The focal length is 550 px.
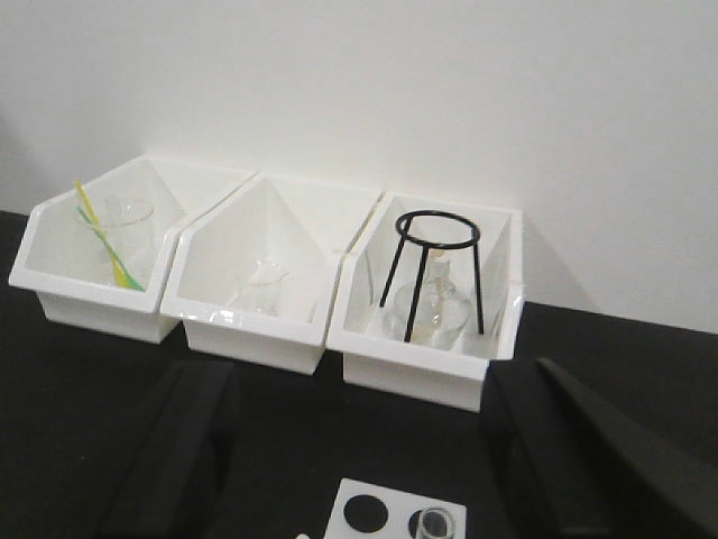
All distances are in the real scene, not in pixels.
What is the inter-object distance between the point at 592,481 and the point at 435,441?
0.404 meters

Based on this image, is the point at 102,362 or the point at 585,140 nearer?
the point at 102,362

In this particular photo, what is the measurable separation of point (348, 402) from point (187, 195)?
35.9 centimetres

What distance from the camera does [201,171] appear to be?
0.689m

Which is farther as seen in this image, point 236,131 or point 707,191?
point 236,131

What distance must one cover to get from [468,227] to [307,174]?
21.9 cm

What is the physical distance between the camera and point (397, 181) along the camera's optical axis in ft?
2.123

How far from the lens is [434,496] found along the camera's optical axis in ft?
1.362

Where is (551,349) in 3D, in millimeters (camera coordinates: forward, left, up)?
(588, -203, -103)

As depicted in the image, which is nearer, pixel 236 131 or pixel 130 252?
pixel 130 252

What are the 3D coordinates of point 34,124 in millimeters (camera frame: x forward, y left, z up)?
(732, 422, 168)

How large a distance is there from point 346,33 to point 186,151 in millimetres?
250

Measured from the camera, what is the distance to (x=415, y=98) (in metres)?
0.601

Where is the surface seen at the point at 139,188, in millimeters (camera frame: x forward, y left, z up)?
(676, 264, 78)

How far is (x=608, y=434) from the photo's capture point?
0.081 metres

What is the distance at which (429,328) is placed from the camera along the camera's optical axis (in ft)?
1.784

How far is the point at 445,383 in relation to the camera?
1.585ft

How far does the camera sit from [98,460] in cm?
7.9

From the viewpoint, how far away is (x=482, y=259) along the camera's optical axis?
0.635 metres

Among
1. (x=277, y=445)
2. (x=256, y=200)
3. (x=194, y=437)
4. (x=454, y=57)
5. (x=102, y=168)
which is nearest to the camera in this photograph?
(x=194, y=437)

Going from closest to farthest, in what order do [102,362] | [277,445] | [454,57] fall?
[277,445], [102,362], [454,57]

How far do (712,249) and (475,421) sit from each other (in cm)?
33.3

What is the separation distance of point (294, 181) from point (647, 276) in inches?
16.44
